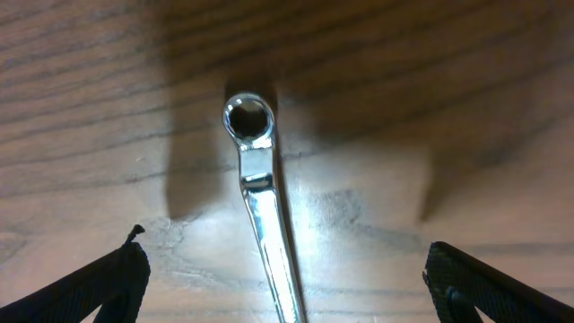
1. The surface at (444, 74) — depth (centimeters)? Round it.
8
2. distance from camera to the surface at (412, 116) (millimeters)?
90
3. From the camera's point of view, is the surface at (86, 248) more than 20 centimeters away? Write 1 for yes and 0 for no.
0
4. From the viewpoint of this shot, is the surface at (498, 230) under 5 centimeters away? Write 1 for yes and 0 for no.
0
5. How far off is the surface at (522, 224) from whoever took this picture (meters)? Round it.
0.10
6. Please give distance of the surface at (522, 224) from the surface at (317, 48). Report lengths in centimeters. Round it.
10
